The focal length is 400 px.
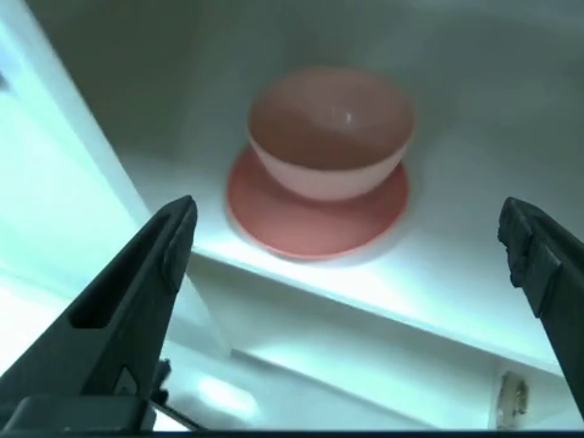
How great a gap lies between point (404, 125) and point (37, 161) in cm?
27.3

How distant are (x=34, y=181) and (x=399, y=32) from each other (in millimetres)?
427

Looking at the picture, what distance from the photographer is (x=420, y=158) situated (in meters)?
0.378

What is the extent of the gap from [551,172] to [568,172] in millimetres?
15

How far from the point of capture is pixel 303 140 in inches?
14.70

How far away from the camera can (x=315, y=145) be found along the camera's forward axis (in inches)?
14.74

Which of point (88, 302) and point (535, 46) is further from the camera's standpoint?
point (535, 46)

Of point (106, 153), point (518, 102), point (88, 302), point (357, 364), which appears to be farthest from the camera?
point (357, 364)

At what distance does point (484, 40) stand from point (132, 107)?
1.406 ft

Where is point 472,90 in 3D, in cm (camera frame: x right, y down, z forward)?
(19.8, -14.0, 41.9)

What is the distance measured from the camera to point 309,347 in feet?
1.889

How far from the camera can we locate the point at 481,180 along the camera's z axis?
0.355 m

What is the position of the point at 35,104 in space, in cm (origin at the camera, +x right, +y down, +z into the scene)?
(-14.4, -6.5, 23.7)

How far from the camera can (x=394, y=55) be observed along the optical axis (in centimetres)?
46.9

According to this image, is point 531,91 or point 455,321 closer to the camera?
point 455,321

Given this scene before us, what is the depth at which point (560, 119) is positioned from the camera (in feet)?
1.247

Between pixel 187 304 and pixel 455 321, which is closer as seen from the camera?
pixel 455 321

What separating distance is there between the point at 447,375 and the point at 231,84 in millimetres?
466

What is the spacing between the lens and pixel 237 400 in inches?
25.84

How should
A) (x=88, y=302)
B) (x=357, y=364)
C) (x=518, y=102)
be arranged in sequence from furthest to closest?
(x=357, y=364) → (x=518, y=102) → (x=88, y=302)

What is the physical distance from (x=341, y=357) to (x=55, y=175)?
422 mm

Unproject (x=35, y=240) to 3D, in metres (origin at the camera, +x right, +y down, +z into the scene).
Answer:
(-0.279, 0.024, 0.458)

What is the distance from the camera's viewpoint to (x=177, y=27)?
0.558 metres
